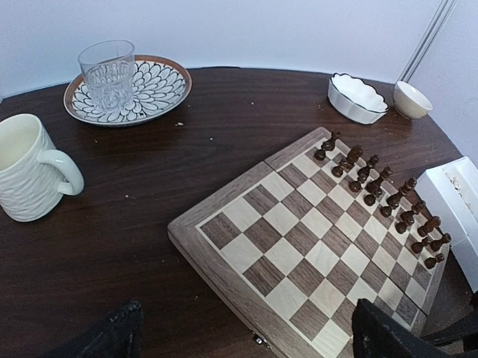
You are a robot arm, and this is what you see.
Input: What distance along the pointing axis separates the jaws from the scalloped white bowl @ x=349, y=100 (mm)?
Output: 399 mm.
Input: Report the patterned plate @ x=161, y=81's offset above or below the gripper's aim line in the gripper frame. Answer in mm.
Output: Up by 90 mm.
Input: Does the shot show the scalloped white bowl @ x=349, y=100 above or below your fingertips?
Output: Above.
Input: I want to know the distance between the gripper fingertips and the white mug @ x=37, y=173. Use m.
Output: 0.247 m.
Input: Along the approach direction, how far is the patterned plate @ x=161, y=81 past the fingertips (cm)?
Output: 37.4 cm.
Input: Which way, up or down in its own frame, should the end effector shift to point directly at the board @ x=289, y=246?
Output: Down.
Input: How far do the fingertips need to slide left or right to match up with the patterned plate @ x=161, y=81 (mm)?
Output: Left by 153 mm.
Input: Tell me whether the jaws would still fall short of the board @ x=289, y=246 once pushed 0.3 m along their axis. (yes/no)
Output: No.
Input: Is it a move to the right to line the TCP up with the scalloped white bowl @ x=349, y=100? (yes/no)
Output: Yes.
